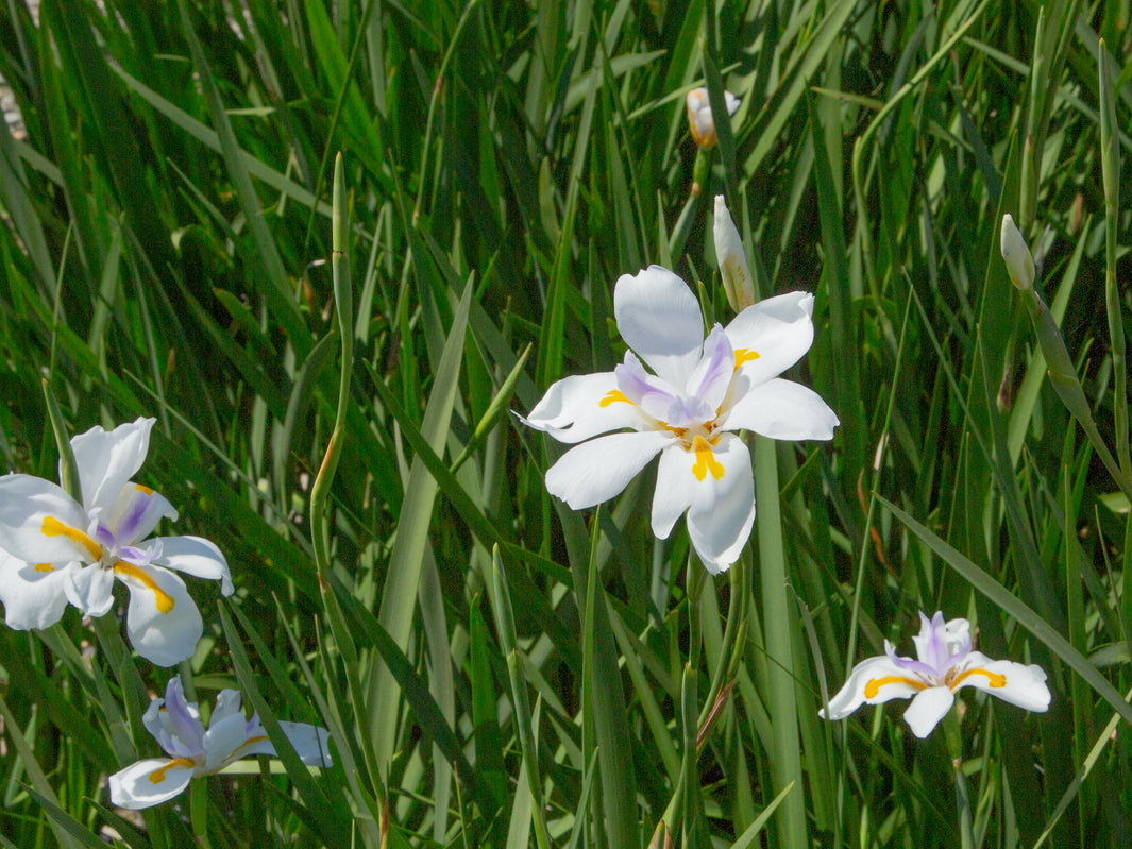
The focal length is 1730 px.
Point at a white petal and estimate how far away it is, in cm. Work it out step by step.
Location: (721, 504)
Endpoints: (716, 573), (725, 435)
Apparent size = sqrt((725 - 716)^2 + (573 - 435)^2) = 138 px
Physical size ≈ 3.2 cm
Depth = focal length * physical size / apparent size = 1730 * 3.2 / 138 = 40.1 cm
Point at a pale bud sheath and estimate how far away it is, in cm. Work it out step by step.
Location: (731, 257)
Endpoints: (716, 197), (743, 308)
Apparent size = sqrt((743 - 716)^2 + (308 - 197)^2) = 114 px
Physical size ≈ 2.9 cm
Depth = focal length * physical size / apparent size = 1730 * 2.9 / 114 = 44.0 cm
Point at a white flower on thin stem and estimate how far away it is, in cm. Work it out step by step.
Location: (686, 410)
Endpoints: (569, 504), (812, 305)
Apparent size = sqrt((812 - 569)^2 + (504 - 305)^2) = 314 px
Physical size ≈ 7.7 cm
Depth = focal length * physical size / apparent size = 1730 * 7.7 / 314 = 42.4 cm
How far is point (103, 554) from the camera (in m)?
0.44
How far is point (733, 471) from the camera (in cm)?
39.9
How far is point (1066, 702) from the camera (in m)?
0.51
